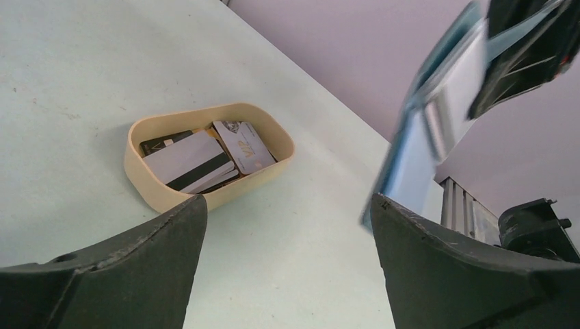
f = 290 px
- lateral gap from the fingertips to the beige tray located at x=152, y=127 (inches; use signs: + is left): +5.3
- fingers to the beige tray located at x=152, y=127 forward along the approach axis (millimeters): 132
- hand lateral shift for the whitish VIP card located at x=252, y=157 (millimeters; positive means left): +44
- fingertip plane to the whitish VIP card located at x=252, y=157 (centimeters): 14.8
